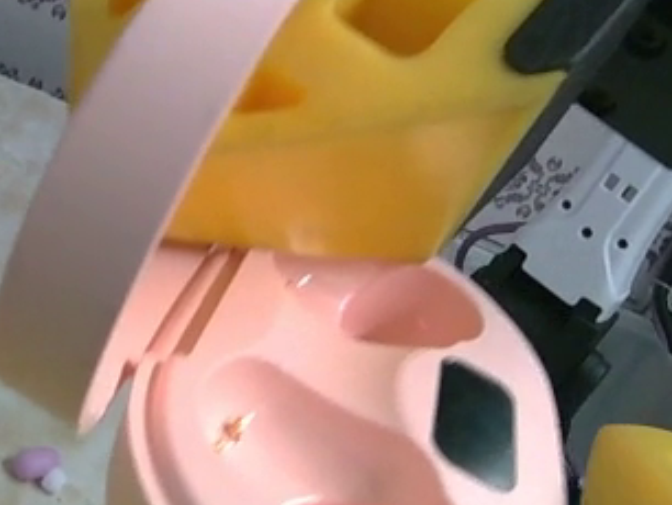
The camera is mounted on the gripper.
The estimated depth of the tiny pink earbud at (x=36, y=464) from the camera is 42.0 centimetres.
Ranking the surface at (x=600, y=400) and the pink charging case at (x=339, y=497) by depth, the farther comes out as the surface at (x=600, y=400).
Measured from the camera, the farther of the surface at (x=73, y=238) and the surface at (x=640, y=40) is the surface at (x=640, y=40).
